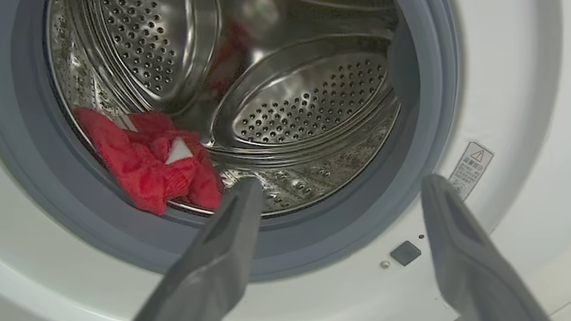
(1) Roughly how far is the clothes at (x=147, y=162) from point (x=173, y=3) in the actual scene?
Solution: 12.8 inches.
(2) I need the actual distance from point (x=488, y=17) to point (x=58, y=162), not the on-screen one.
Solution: 13.8 inches.
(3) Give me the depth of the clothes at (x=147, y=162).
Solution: 17.3 inches.
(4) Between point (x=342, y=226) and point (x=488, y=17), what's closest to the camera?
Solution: Point (x=488, y=17).
